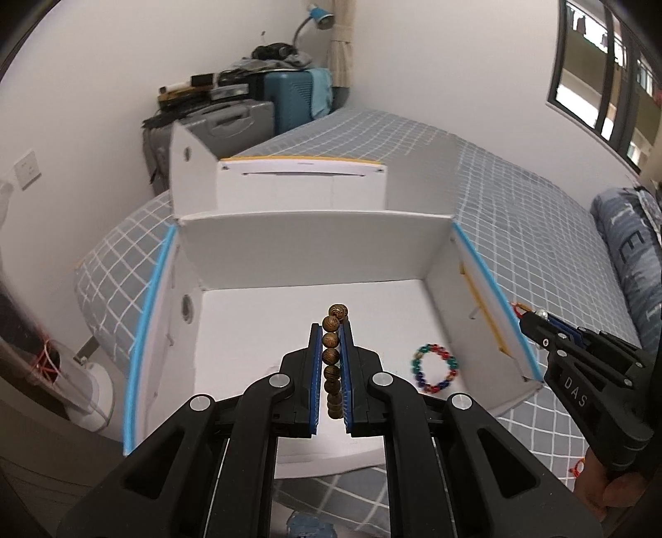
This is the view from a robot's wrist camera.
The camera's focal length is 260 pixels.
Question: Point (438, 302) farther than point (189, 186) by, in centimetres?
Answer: 6.1 centimeters

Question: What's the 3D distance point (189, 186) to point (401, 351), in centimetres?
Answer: 33.7 centimeters

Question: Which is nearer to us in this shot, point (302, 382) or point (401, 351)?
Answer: Point (302, 382)

